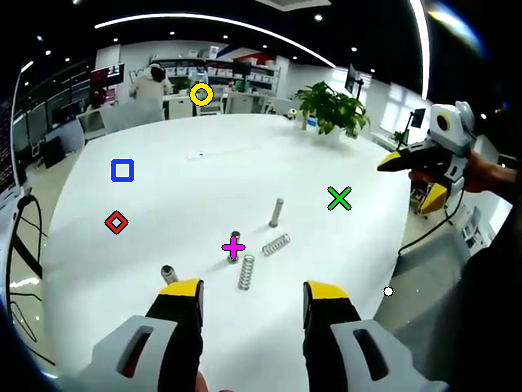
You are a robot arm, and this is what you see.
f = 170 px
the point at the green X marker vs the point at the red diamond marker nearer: The point at the red diamond marker.
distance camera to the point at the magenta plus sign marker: 218 mm.
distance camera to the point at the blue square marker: 382 mm.
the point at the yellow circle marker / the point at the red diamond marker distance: 2923 mm.
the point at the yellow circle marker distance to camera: 2395 mm.
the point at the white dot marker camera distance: 222 mm.
